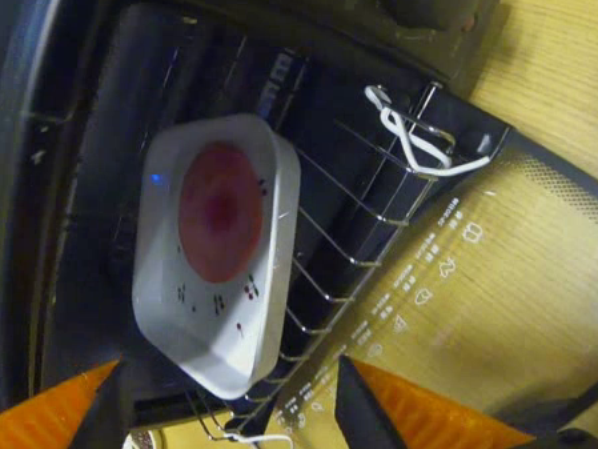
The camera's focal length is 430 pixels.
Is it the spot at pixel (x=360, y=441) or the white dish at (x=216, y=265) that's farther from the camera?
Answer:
white dish at (x=216, y=265)
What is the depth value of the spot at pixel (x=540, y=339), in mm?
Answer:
157
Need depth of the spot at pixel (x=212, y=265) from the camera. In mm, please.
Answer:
211
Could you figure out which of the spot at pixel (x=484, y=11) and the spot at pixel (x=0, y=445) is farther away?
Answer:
spot at pixel (x=484, y=11)
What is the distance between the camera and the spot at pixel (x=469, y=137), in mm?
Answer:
159
